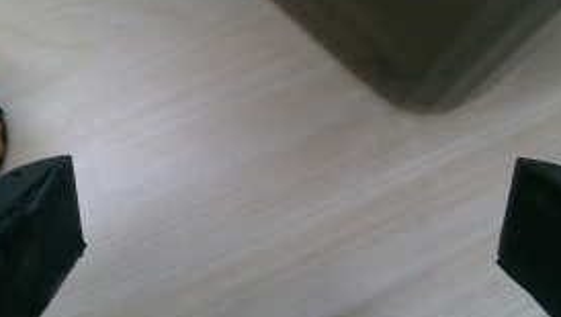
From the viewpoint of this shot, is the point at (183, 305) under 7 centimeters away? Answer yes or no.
No

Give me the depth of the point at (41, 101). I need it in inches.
6.2 inches

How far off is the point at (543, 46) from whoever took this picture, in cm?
20.3 centimeters

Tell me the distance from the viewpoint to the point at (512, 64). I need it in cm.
19.5 centimeters

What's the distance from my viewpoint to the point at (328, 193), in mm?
158 millimeters

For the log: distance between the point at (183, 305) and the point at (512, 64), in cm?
16.5 centimeters

